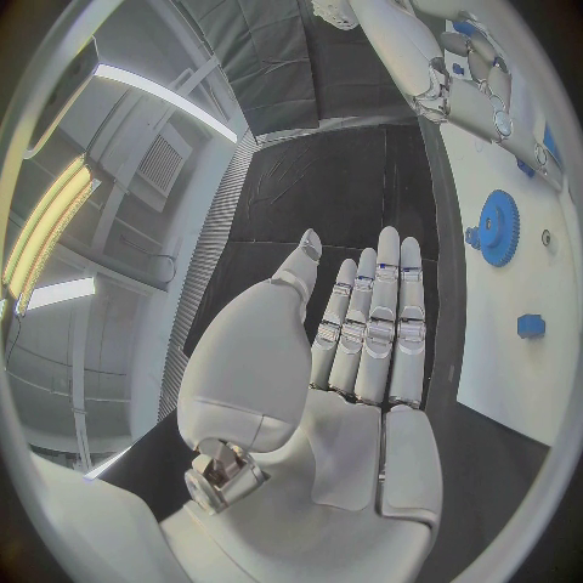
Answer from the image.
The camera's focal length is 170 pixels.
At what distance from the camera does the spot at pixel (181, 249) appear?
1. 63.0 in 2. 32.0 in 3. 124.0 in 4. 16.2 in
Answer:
1. 63.0 in
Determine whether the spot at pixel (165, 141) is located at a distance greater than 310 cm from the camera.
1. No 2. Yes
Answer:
1. No
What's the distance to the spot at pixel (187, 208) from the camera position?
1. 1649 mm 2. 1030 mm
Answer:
1. 1649 mm
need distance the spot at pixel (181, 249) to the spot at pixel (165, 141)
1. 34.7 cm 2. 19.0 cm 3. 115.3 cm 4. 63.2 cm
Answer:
3. 115.3 cm
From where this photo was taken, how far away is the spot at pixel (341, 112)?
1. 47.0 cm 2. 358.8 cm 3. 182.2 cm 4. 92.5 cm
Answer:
4. 92.5 cm
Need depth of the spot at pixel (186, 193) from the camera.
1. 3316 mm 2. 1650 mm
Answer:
2. 1650 mm
